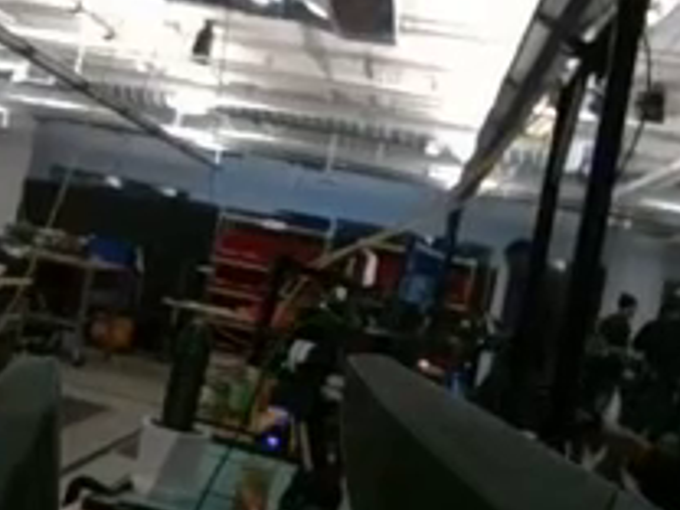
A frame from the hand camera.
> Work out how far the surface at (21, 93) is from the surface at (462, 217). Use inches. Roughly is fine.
102 inches
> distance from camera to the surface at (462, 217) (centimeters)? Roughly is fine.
589 centimeters
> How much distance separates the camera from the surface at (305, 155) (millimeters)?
6010 millimeters
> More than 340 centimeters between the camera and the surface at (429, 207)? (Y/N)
Y
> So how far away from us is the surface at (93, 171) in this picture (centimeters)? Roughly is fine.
610 centimeters
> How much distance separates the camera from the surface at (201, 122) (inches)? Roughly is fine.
239 inches
